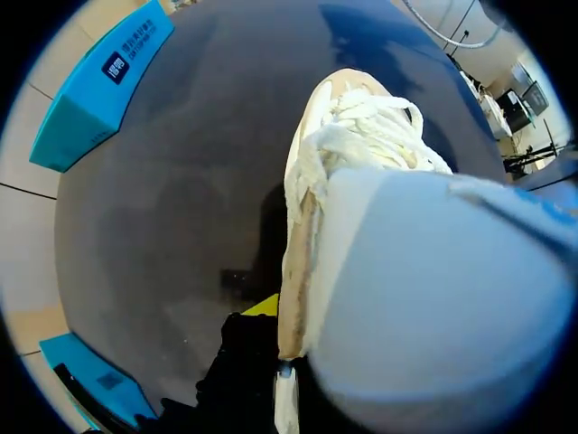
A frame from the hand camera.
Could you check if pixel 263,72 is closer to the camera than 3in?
No
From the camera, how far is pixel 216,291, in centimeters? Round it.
16cm
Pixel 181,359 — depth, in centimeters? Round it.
15cm
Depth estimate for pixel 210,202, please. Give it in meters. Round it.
0.17m
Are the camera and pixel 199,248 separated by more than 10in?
No
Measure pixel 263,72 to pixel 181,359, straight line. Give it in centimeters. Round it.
35cm
